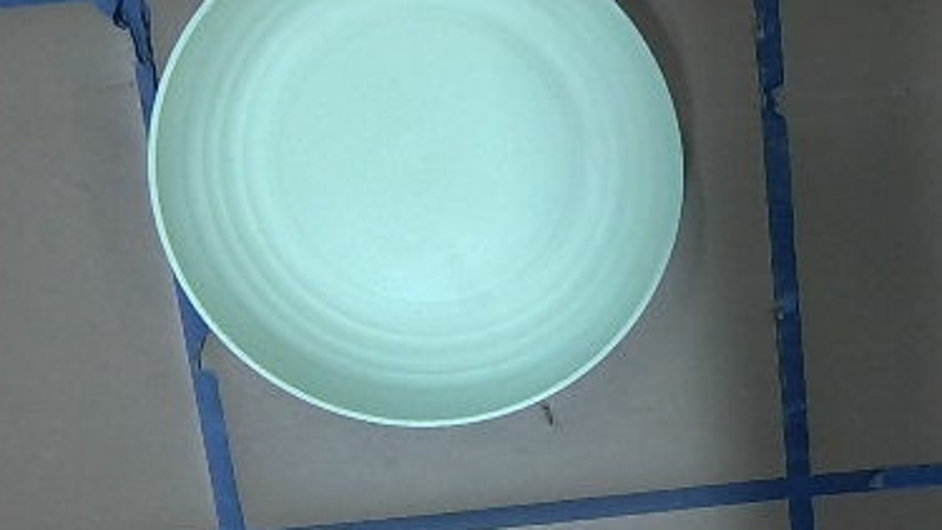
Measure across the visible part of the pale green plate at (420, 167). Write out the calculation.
True size ≈ 19.9 cm
Opposite edges: (149, 168), (684, 168)
Size in pixels = 684 - 149 = 535 px
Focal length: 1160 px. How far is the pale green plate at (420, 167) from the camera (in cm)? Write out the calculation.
Distance from the camera = focal length * true size / size in pixels = 1160 * 19.9 / 535 = 43.1 cm
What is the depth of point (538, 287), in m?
0.466
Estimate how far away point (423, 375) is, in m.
0.468
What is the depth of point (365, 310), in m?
0.467
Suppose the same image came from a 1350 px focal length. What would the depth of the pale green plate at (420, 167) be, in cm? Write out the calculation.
Distance from the camera = focal length * true size / size in pixels = 1350 * 19.9 / 535 = 50.2 cm
